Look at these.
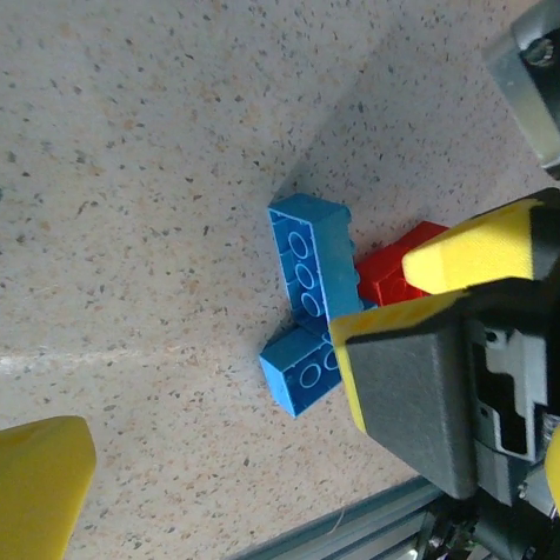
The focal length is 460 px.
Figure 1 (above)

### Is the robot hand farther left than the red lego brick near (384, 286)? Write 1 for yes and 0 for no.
1

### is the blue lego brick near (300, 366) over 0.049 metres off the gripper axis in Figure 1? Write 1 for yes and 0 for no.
1

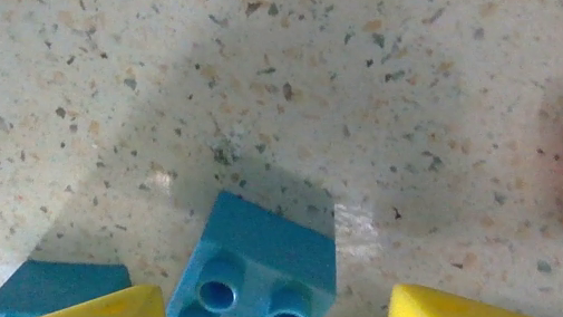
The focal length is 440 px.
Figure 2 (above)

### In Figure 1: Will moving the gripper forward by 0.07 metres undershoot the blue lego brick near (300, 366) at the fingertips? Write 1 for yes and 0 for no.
1

